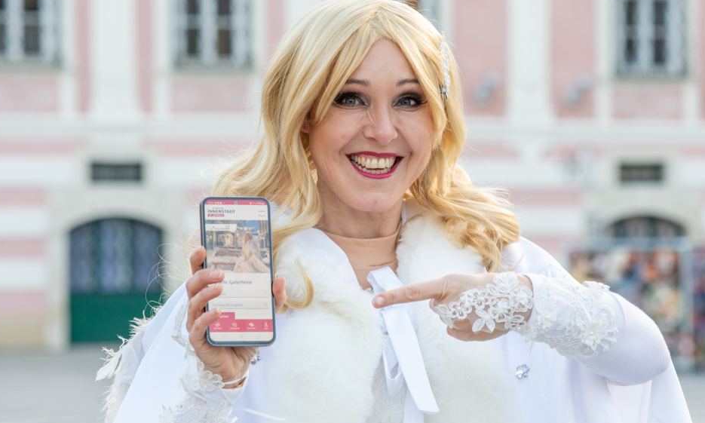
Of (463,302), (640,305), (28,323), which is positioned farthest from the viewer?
(28,323)

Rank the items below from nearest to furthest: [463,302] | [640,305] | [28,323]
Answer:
[463,302] < [640,305] < [28,323]

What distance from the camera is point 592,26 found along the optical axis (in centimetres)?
2017

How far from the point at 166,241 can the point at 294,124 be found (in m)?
16.6

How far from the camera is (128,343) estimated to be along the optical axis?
9.13 feet

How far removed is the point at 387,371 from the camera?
2.61 metres

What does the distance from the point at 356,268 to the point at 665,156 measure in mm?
17965

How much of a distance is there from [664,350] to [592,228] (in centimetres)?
1772

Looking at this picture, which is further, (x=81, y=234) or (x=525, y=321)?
(x=81, y=234)

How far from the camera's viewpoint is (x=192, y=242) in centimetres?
265

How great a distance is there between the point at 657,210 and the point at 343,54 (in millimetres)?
18107

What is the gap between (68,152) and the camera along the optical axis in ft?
62.8

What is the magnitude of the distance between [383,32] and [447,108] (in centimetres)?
22

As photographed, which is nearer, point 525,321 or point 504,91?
point 525,321

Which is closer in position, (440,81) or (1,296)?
(440,81)

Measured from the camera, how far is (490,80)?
1985 centimetres

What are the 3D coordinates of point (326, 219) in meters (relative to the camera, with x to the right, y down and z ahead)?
(-0.05, 0.02, 2.79)

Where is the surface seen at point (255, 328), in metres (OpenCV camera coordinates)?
(-0.16, 0.19, 2.39)

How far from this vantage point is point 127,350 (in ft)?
9.16

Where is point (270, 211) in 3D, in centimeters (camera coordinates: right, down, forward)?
(-14, 0, 248)

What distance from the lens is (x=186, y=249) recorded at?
2.71 meters

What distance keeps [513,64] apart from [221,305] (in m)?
18.1

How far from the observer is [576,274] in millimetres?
15329
